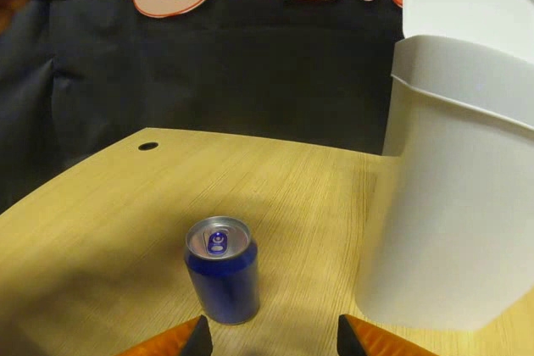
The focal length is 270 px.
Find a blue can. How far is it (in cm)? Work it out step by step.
Location: (222, 248)
Opposite edges: (188, 271), (256, 269)
Apparent size = sqrt((256 - 188)^2 + (271 - 269)^2) = 68 px
Real size ≈ 5.5 cm
Distance = focal length * real size / apparent size = 270 * 5.5 / 68 = 21.8 cm
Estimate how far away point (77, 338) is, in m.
0.216
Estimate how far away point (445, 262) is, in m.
0.171
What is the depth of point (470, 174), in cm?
12.4
